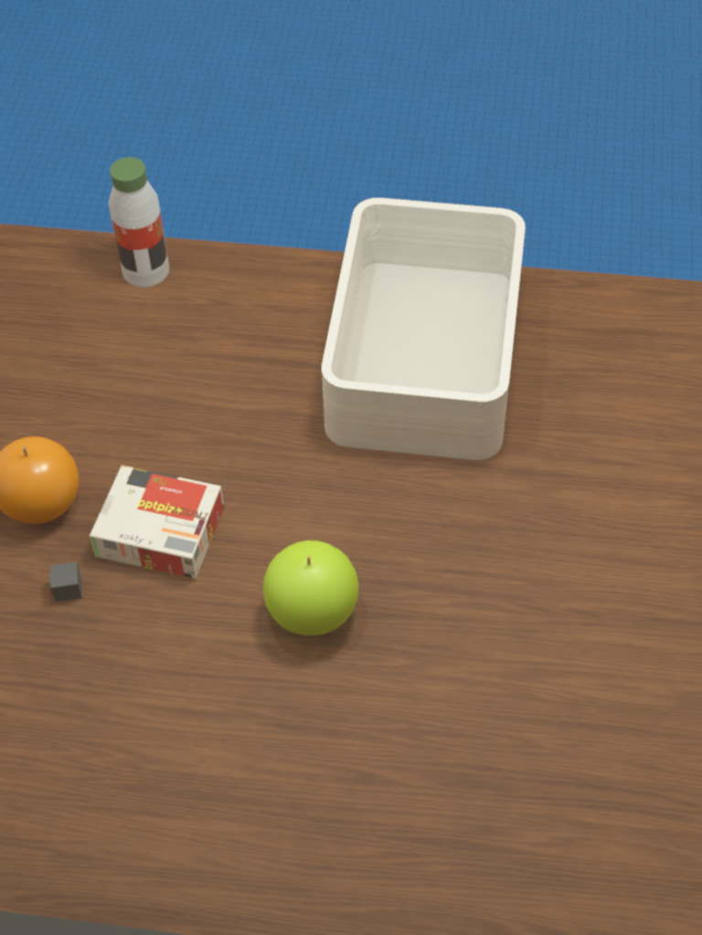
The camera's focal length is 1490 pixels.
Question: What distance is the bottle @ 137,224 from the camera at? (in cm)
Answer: 128.6 centimeters from the camera.

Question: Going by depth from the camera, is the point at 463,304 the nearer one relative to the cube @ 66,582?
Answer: no

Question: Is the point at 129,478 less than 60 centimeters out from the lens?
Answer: no

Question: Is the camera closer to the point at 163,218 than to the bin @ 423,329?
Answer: no

